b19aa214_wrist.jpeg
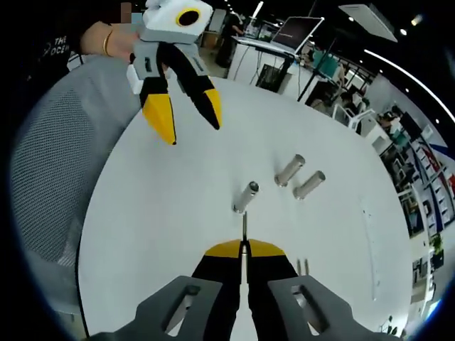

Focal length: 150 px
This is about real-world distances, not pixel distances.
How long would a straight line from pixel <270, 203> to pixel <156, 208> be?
6.7in

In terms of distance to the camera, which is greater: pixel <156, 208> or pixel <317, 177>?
pixel <317, 177>

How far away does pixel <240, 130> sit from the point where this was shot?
12.4in

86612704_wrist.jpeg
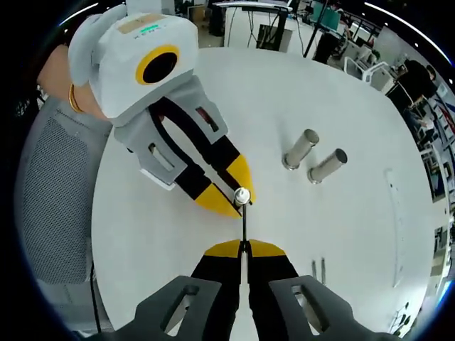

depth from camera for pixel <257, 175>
7.6in

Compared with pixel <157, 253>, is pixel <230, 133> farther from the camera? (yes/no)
yes

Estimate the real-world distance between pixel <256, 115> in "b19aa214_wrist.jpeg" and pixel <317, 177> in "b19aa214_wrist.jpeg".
9.4in

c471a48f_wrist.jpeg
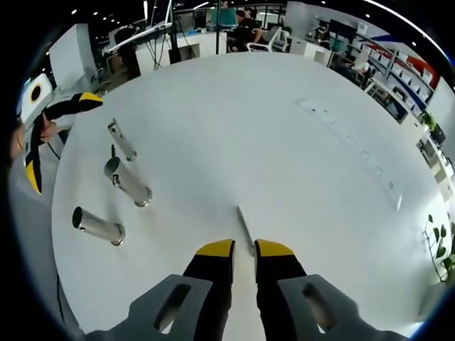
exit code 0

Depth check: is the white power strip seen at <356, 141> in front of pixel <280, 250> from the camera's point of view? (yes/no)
no

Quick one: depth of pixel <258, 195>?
6.3in

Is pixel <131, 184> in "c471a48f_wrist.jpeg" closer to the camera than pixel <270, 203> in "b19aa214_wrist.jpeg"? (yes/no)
yes

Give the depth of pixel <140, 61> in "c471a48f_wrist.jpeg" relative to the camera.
45.6in

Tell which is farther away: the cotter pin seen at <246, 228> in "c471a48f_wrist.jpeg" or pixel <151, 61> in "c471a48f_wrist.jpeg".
pixel <151, 61> in "c471a48f_wrist.jpeg"

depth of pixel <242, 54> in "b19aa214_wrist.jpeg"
57.2in

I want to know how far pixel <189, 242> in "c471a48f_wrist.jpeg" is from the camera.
5.1in

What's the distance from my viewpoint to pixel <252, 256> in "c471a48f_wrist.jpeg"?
4.9in

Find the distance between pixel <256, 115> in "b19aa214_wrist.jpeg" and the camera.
14.7in

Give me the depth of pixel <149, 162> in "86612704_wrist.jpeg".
3.9in

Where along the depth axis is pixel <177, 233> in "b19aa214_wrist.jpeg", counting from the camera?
6.6in

